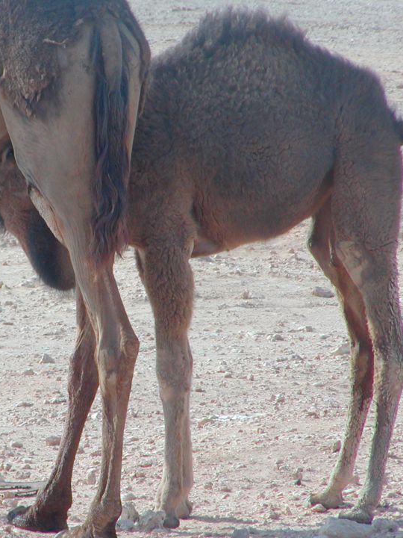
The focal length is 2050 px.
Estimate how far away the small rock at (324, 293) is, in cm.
2300.0
